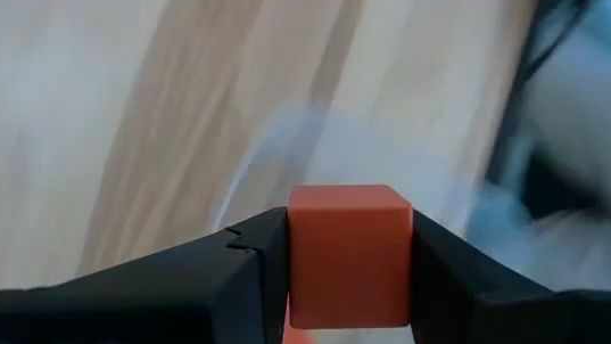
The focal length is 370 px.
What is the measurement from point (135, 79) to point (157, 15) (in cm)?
3.8

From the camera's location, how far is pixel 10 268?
186 mm

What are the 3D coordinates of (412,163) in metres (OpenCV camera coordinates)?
(0.078, -0.006, 0.271)

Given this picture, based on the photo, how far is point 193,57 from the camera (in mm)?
212

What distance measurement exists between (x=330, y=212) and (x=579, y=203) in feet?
1.093

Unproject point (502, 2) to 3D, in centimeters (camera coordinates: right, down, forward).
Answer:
(15.6, -13.4, 28.6)

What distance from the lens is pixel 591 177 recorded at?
0.319 metres

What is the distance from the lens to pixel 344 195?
9.7 centimetres

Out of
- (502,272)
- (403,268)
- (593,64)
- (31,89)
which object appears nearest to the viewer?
(502,272)

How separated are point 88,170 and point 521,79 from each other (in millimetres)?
319

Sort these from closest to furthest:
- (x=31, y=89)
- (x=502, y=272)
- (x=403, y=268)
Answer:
(x=502, y=272) < (x=403, y=268) < (x=31, y=89)

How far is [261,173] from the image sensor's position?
23.0cm

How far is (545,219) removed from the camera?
0.315 metres

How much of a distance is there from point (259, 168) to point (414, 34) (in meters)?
0.149

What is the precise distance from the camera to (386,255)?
0.086 meters

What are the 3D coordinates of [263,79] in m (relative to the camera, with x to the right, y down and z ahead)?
(-0.026, -0.057, 0.227)

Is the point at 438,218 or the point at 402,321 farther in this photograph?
the point at 438,218

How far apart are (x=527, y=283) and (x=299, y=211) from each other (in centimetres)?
4.7

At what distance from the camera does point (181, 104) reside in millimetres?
211

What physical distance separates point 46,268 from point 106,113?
0.087 meters

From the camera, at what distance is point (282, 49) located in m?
0.230

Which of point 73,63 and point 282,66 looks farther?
point 282,66

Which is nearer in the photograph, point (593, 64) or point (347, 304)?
point (347, 304)
